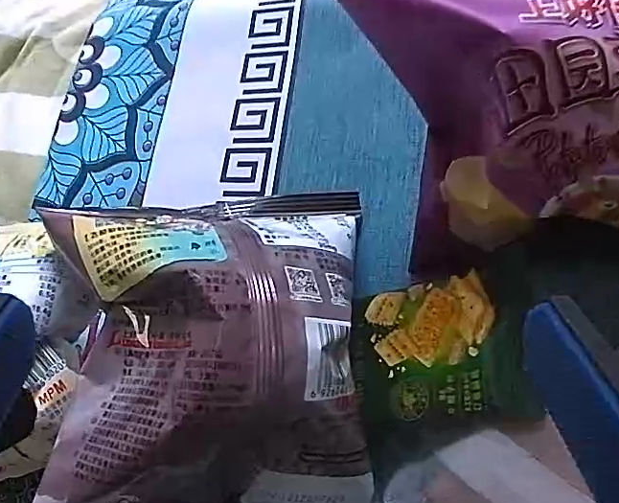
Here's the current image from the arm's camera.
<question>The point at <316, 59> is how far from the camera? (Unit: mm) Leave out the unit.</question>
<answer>246</answer>
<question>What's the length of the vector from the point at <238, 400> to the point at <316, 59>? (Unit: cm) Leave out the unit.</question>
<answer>16</answer>
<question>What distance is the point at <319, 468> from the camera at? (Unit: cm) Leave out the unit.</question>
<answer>17</answer>
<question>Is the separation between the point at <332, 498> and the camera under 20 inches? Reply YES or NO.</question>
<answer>YES</answer>
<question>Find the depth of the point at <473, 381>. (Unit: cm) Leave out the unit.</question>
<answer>17</answer>
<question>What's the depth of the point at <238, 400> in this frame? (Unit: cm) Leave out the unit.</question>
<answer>15</answer>
